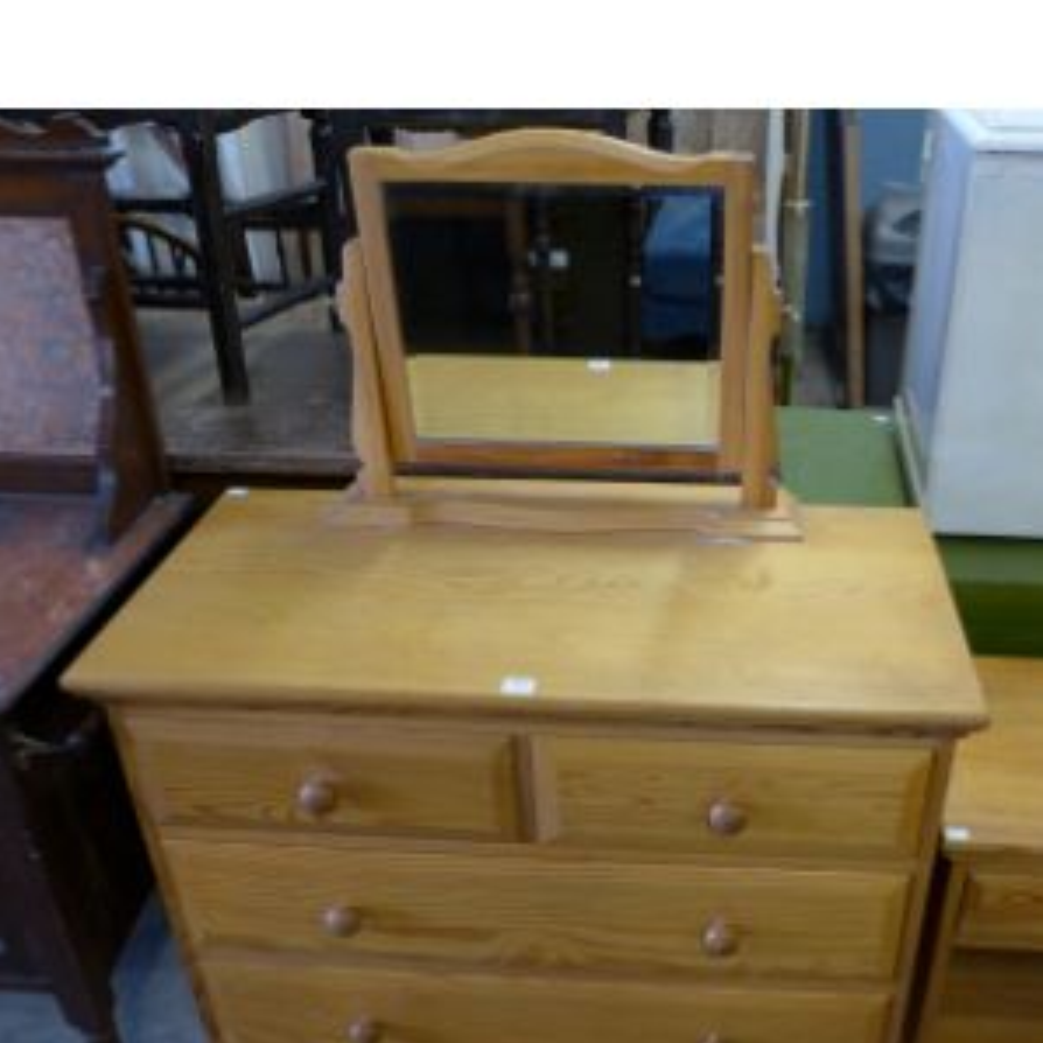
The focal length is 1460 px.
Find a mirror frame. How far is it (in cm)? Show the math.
Position in the image: (551, 173)
Edges: (348, 246), (750, 348)
Apparent size = sqrt((750 - 348)^2 + (348 - 246)^2) = 415 px
Actual size: about 48.2 cm
Distance from the camera = focal length * actual size / apparent size = 1460 * 48.2 / 415 = 169.6 cm
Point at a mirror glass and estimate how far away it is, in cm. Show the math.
Position in the image: (558, 313)
Edges: (393, 281), (719, 337)
Apparent size = sqrt((719 - 393)^2 + (337 - 281)^2) = 331 px
Actual size: about 41.2 cm
Distance from the camera = focal length * actual size / apparent size = 1460 * 41.2 / 331 = 181.7 cm
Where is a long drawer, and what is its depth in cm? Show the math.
Position in the image: (537, 908)
Edges: (180, 894), (901, 929)
Apparent size = sqrt((901 - 180)^2 + (929 - 894)^2) = 722 px
Actual size: about 90.1 cm
Distance from the camera = focal length * actual size / apparent size = 1460 * 90.1 / 722 = 182.2 cm
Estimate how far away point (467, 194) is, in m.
1.723
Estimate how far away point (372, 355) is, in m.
1.816
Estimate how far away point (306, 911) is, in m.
1.850
